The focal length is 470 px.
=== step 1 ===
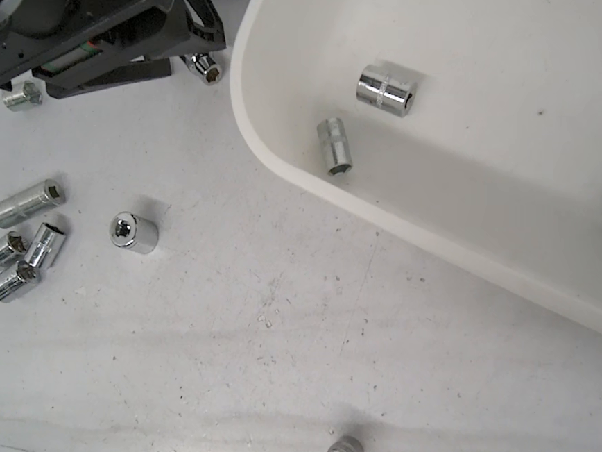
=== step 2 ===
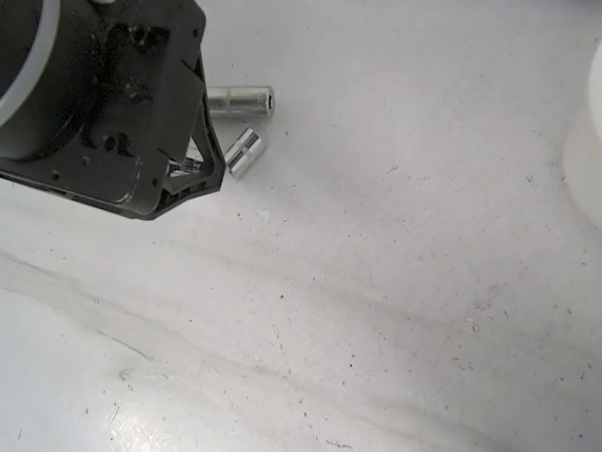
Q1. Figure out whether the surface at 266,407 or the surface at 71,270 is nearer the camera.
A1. surface at 266,407

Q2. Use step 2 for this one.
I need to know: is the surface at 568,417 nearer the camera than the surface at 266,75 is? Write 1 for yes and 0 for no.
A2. 1

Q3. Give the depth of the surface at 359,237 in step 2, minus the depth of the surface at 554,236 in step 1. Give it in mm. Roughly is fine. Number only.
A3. 44

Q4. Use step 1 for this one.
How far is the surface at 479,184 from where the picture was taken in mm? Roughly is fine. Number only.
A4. 228

